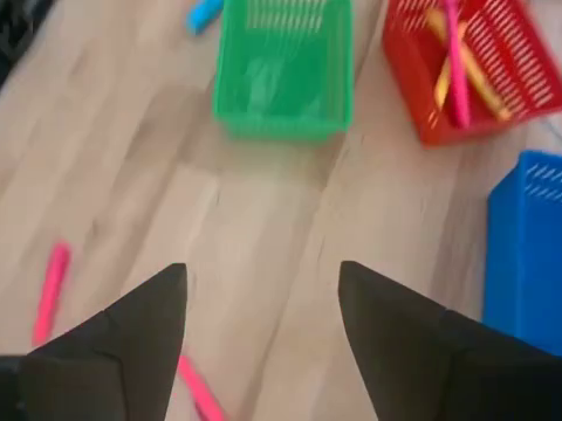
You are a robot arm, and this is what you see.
**To reach the red basket at x=502, y=39 from the image centre, should the gripper move away from or towards the image's right edge? Format: JSON**
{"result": "towards"}

**If you spun the picture half a turn, which of the pink plastic marker at x=60, y=255 or the yellow marker at x=439, y=23 would sit lower in the frame? Format: JSON**
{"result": "the yellow marker"}

**If the hand sits mid-frame, which side of it, left or right, has more room to spare because of the pink plastic marker at x=60, y=255? Format: JSON**
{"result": "right"}

**With 12 o'clock as straight ahead, which is closer to the direction of the blue basket at x=546, y=263 for a viewer in front of the camera looking back at it: 9 o'clock or 3 o'clock? Format: JSON**
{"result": "9 o'clock"}

**If the camera pans steadily, which direction, left or right, keeps the pink plastic marker at x=60, y=255 in view the longest? Format: JSON**
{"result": "left"}

